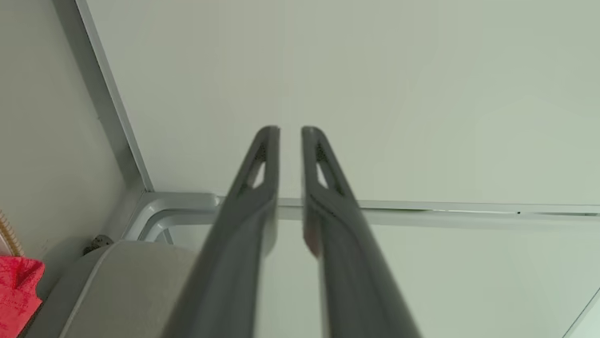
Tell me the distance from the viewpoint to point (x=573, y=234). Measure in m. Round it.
0.91 metres or so.
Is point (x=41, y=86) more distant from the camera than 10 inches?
Yes
